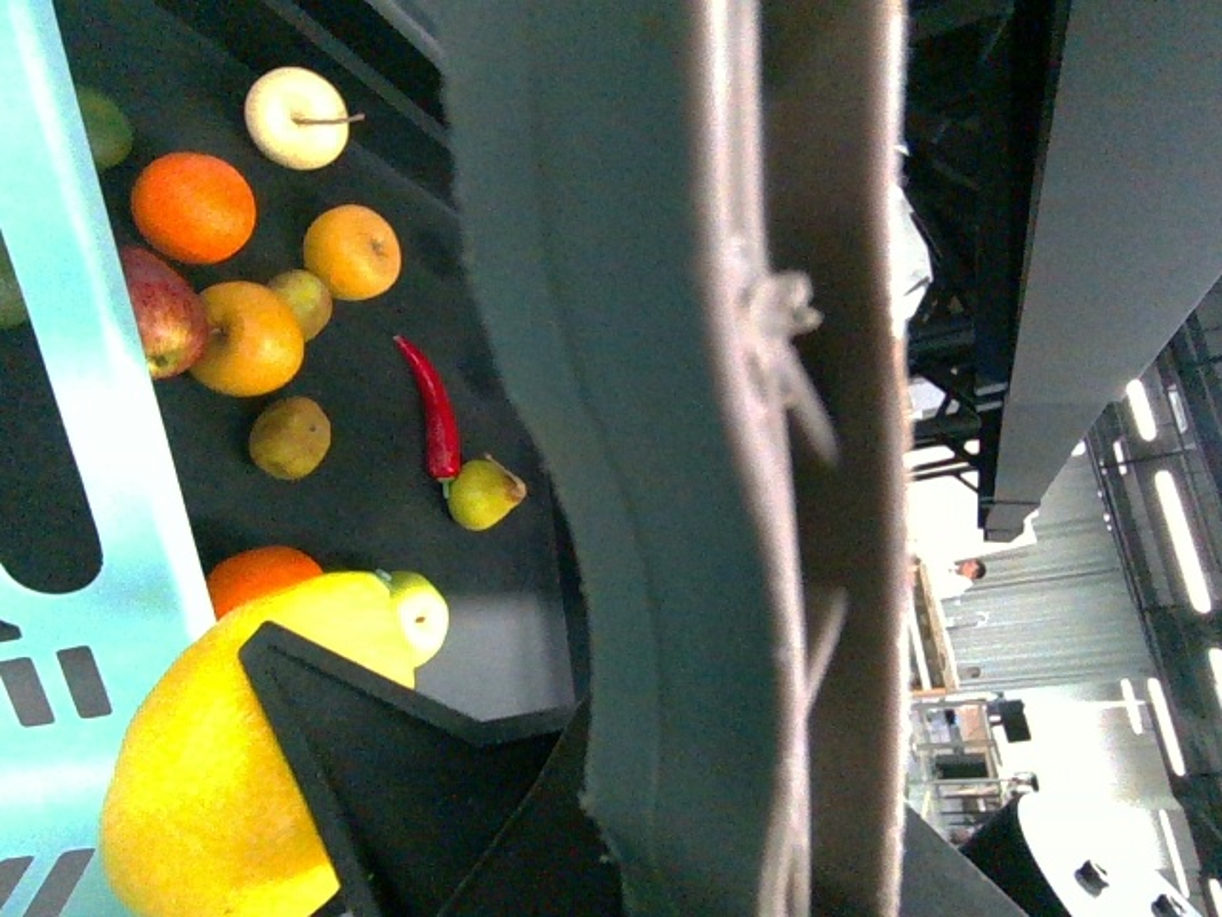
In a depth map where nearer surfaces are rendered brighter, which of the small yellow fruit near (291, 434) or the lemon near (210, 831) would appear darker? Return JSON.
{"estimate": "the small yellow fruit"}

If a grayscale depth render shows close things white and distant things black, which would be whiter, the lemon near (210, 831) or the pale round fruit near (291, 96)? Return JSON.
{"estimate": "the lemon"}

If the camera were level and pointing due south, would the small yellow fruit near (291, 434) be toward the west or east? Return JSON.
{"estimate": "east"}

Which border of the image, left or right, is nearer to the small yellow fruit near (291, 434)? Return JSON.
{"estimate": "left"}

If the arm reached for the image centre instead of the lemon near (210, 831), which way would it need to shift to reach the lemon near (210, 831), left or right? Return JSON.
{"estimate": "left"}

